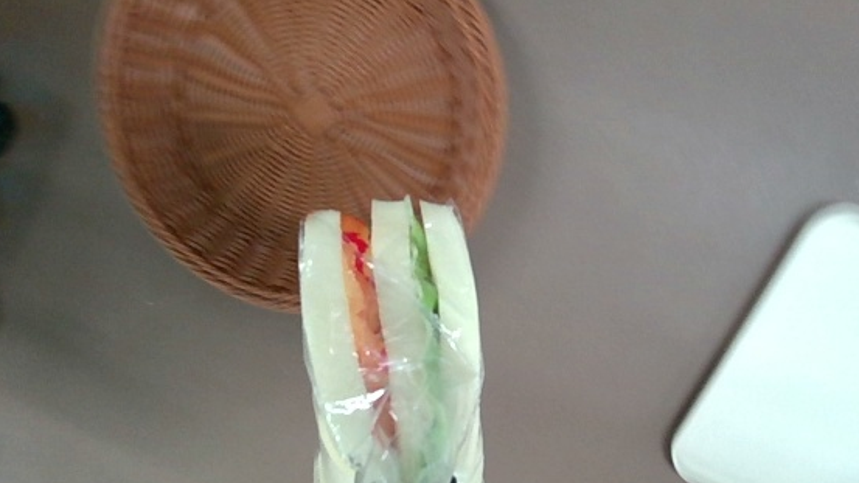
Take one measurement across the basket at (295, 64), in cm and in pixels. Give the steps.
Actual size: about 29.1 cm
Edges: (101, 113), (505, 113)
Apparent size = 505 - 101 = 404 px
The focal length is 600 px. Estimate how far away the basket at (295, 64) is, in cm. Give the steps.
Distance = focal length * actual size / apparent size = 600 * 29.1 / 404 = 43.2 cm
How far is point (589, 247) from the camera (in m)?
0.496
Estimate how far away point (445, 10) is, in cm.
41.5
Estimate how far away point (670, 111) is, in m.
0.465
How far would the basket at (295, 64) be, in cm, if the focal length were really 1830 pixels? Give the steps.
Distance = focal length * actual size / apparent size = 1830 * 29.1 / 404 = 131.8 cm
